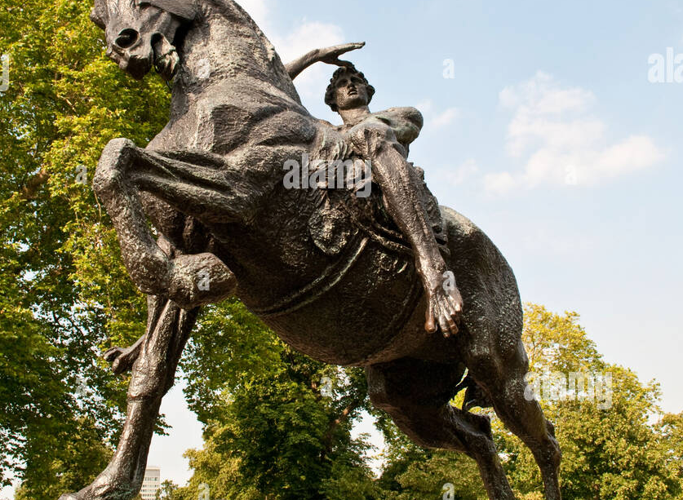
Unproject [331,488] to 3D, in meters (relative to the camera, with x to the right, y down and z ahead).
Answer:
(-0.30, 7.27, 24.74)

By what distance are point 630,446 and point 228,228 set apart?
93.1ft

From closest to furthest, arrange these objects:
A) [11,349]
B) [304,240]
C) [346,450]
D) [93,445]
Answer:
1. [304,240]
2. [11,349]
3. [93,445]
4. [346,450]

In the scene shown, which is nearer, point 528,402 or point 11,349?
point 528,402

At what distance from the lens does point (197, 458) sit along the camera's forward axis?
36.0 meters

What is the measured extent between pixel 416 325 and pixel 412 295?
0.79ft

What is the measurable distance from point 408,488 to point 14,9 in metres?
18.7

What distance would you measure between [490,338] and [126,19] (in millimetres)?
2863

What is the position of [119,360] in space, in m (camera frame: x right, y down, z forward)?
(-1.31, 0.65, 4.74)

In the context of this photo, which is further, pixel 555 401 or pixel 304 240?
pixel 555 401

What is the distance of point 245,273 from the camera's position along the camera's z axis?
4260 millimetres

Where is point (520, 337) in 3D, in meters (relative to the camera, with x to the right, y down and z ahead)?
(1.18, 0.57, 5.33)

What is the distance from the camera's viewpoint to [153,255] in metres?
3.59

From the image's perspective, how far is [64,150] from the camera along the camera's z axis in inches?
624

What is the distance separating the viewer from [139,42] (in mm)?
4393

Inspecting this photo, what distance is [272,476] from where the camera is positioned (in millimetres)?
26141

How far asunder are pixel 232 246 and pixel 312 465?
22834 mm

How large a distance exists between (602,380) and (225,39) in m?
28.8

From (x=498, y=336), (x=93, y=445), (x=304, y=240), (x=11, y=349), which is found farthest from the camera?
(x=93, y=445)

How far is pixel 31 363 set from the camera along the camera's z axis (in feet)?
57.4

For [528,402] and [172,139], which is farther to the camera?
[528,402]

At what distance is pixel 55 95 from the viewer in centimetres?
1875

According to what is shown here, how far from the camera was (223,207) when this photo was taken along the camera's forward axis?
3.83m
